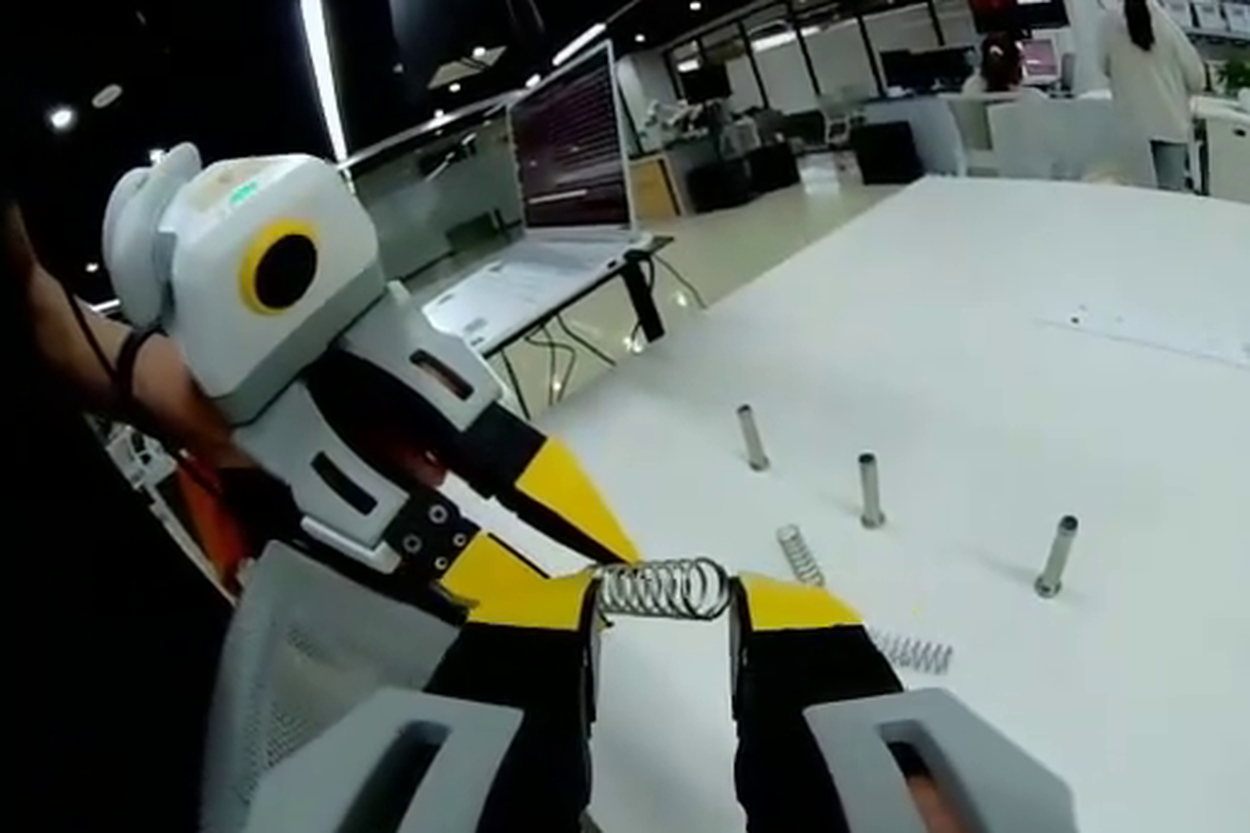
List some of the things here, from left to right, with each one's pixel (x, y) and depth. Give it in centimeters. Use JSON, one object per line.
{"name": "computer monitor", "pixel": [568, 134], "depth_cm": 63.7}
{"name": "computer monitor", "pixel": [708, 83], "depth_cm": 510.0}
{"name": "white chair", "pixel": [839, 107], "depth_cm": 472.8}
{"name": "metal cylindrical pin", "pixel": [870, 512], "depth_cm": 30.6}
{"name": "computer monitor", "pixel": [938, 69], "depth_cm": 405.7}
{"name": "white chair", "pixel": [970, 112], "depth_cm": 171.6}
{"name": "computer monitor", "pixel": [1040, 56], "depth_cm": 201.2}
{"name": "metal cylindrical pin", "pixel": [1050, 582], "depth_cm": 20.2}

